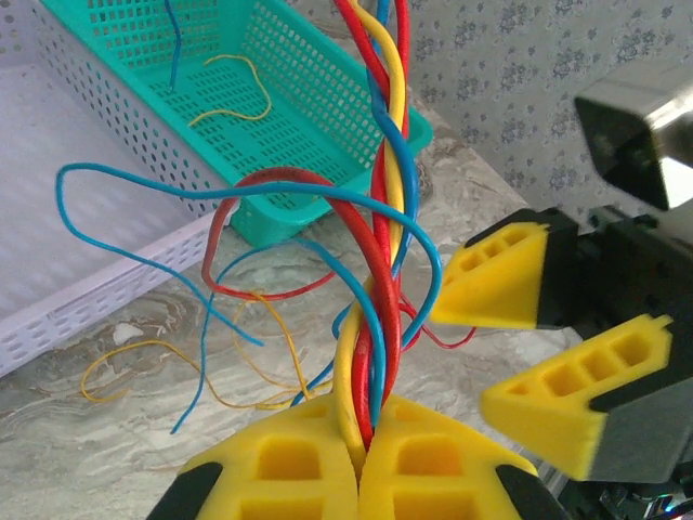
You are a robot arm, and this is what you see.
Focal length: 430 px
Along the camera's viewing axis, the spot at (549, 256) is 20 cm out.
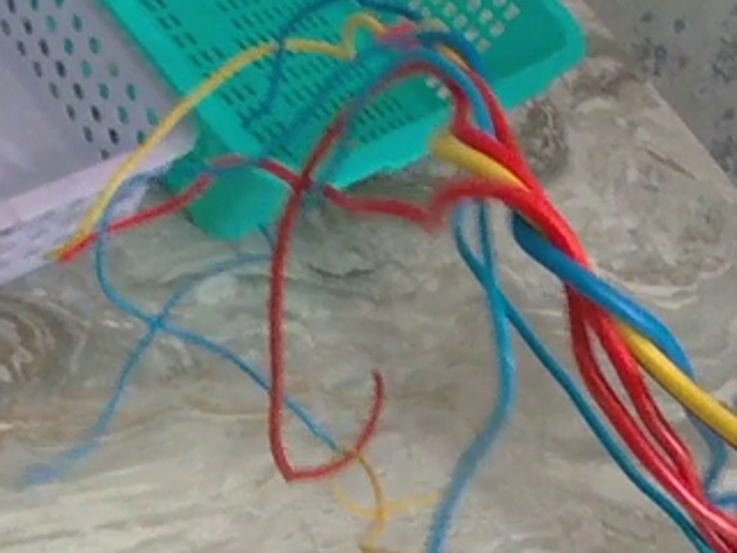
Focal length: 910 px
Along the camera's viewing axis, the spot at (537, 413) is 49 cm out.
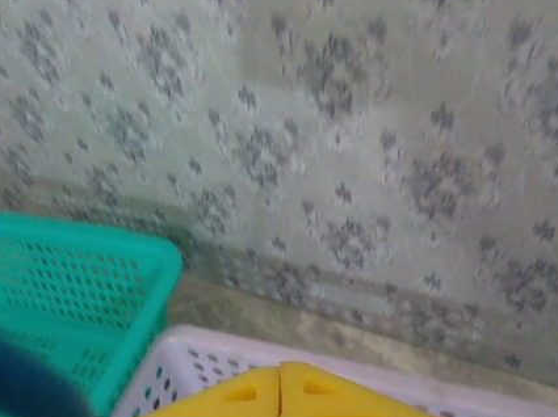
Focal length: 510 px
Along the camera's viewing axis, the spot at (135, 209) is 45 cm out.
